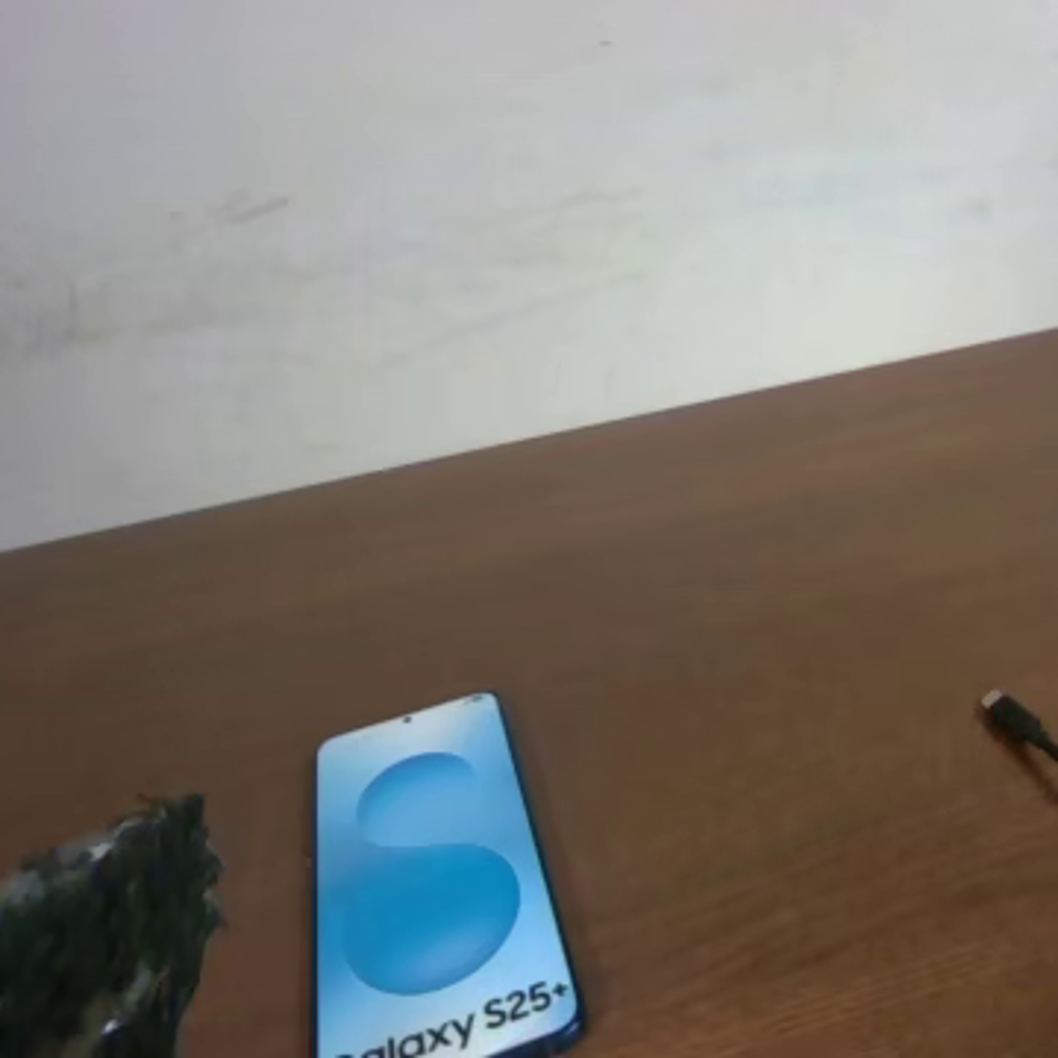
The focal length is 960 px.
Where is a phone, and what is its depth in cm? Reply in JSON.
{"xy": [445, 968], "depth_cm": 28.4}
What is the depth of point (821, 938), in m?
0.28
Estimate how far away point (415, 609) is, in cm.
47.2
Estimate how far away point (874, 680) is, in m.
0.39
